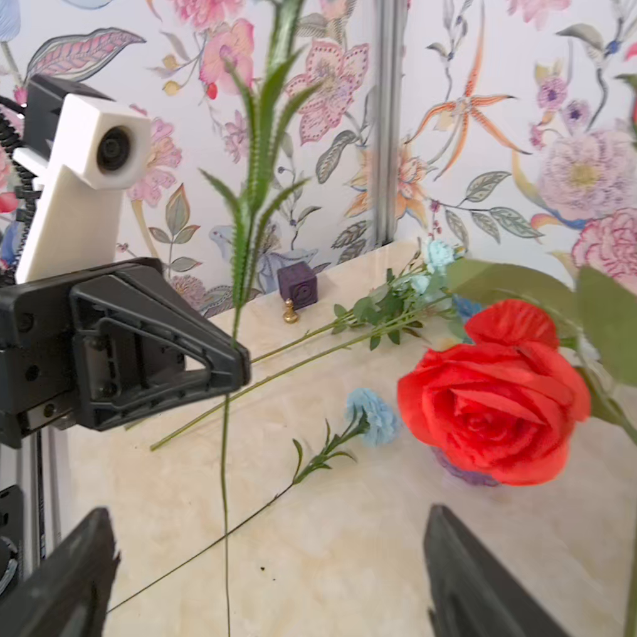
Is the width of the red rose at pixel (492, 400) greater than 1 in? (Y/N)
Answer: Y.
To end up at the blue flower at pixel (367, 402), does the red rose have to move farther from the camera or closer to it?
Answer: farther
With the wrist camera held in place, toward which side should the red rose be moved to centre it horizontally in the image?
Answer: left
